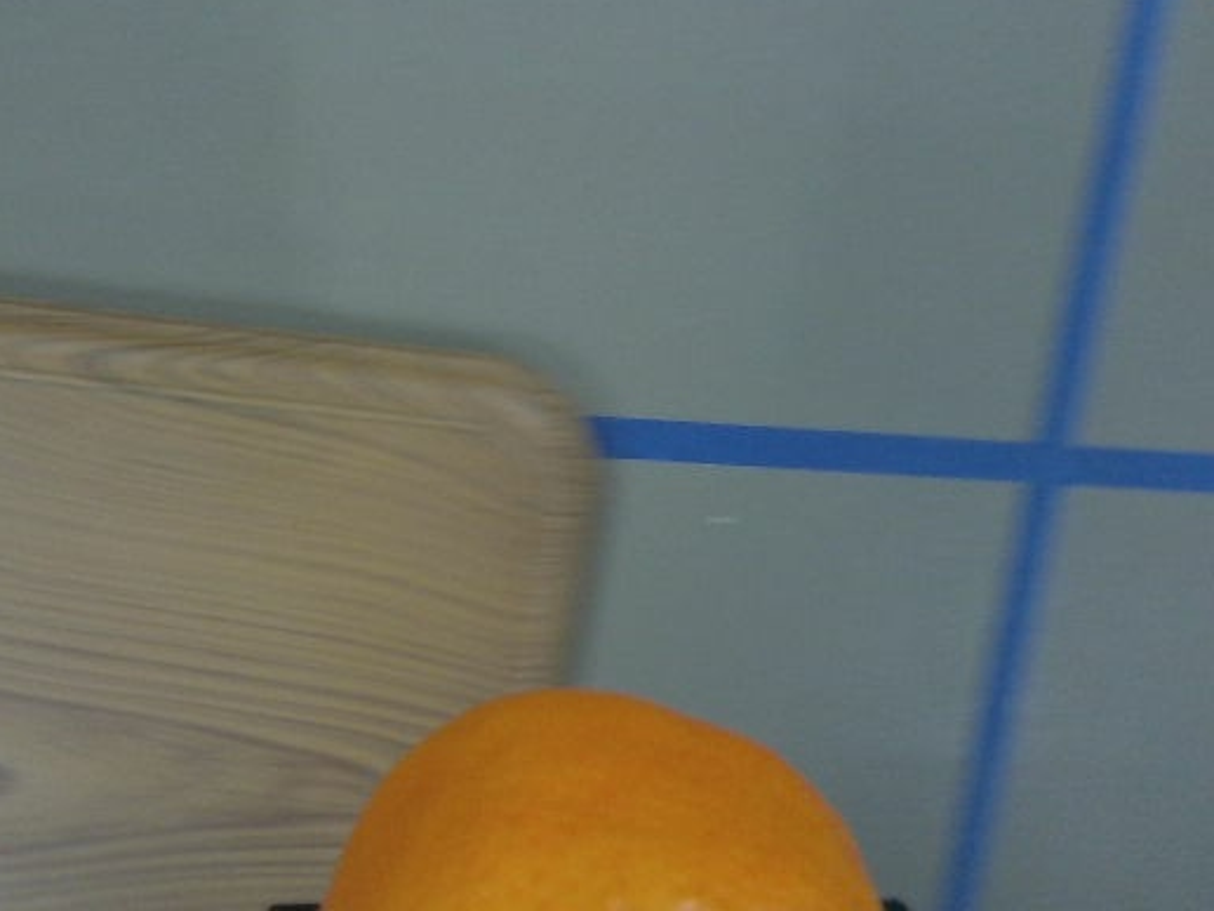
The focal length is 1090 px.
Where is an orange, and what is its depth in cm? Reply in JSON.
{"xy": [610, 808], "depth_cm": 12.1}
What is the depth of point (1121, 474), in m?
0.27
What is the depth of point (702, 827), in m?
0.12
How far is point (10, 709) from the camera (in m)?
0.24
